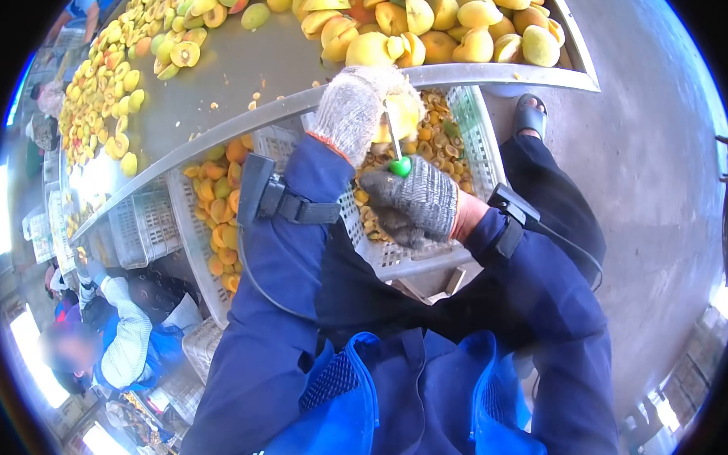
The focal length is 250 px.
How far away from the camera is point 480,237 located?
0.250 meters

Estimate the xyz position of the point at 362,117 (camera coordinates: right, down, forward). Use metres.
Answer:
(-0.001, -0.091, 0.190)

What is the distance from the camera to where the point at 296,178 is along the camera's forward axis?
21.4cm

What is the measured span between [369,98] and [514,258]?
0.219 m

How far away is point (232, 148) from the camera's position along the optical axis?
1.828 feet

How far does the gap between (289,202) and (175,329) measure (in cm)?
89.9

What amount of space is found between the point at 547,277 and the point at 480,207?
112 millimetres

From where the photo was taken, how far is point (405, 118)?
0.227 m

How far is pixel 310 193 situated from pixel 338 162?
39 mm

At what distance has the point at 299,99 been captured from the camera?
27.3 centimetres

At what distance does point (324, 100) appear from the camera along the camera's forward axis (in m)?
0.196

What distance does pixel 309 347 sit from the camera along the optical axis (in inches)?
10.67

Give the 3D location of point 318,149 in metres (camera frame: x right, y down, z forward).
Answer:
(-0.040, -0.069, 0.208)

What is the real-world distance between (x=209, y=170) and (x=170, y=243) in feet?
1.605

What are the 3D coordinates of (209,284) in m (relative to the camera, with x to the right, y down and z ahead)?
(-0.470, 0.171, 0.626)

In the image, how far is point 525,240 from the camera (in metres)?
0.236

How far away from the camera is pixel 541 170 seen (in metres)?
0.396
